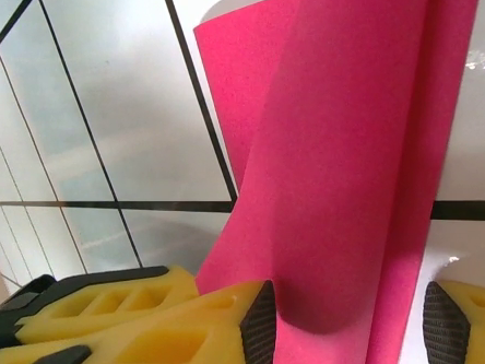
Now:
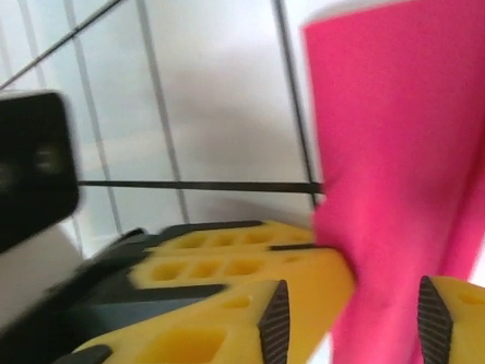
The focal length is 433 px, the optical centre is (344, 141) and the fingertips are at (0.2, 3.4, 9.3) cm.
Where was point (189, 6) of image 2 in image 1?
[87, 4]
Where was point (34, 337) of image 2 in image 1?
out of view
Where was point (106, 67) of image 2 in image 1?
[28, 80]
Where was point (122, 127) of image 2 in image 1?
[57, 143]
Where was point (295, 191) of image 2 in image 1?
[220, 211]
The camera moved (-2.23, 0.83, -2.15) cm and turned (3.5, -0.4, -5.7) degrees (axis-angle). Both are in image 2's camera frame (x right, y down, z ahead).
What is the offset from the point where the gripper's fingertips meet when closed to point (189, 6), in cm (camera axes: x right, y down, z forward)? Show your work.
In image 1: (87, 4)
Lens distortion: small
Corrected for the turn = (87, 4) rotated by (-3.5, 0.4, 5.7) degrees = (109, 9)
Shift in x = 109 - 189 = -80 px
Pixels from centre = 109 - 344 = -235 px
Depth = (focal length · move right - pixels from centre · move ahead) / shift = (433 · (-2.23) - (-235) · (-2.15)) / (-80) = (-965.59 - 505.25) / (-80) = -1470.84 / (-80) = 18.4 cm
Right of the camera = (x - centre x) · depth / focal length = (189 - 344) · 18.4 / 433 = -6.6 cm
Down from the camera = (y - centre y) · depth / focal length = (6 - 141) · 18.4 / 433 = -5.7 cm
From the fingertips = (right, down, depth) - fingertips = (-6.6, -5.7, 18.4) - (0.2, 3.4, 9.3) = (-6.8, -9.1, 9.1) cm
Would the fingertips close on that exact spot? no
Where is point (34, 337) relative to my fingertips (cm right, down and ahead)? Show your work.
In image 1: out of view, so can't triangulate
Depth by eye ≈ 11.4 cm
Right of the camera = (x - centre x) · depth / focal length = (34 - 344) · 11.4 / 433 = -8.2 cm
Down from the camera = (y - centre y) · depth / focal length = (337 - 141) · 11.4 / 433 = 5.2 cm
From the fingertips = (right, down, depth) - fingertips = (-8.2, 5.2, 11.4) - (0.2, 3.4, 9.3) = (-8.4, 1.8, 2.1) cm
Would the fingertips close on that exact spot? no
